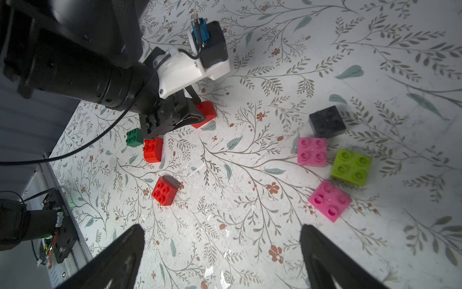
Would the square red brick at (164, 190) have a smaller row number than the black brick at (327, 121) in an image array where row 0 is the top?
no

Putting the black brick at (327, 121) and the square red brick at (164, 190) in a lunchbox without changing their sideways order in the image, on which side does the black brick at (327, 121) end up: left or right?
right

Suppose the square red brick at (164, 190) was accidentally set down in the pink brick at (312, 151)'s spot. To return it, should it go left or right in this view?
left

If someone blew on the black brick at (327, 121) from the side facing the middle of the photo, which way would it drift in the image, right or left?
right

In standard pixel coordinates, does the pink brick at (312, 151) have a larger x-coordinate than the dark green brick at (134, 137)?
yes

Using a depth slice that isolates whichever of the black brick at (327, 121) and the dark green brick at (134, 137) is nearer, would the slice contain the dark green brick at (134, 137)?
no

